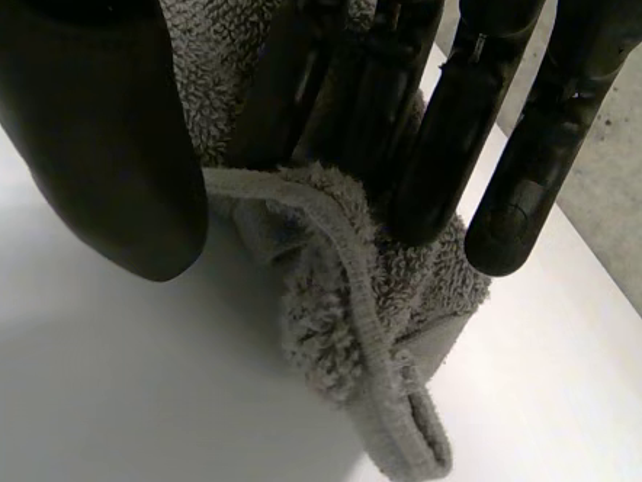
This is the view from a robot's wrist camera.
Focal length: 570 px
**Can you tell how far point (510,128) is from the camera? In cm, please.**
56.5

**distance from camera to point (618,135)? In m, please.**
0.514

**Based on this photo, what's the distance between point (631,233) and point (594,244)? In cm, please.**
3.2

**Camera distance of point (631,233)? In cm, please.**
51.1

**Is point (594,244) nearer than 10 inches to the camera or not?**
No

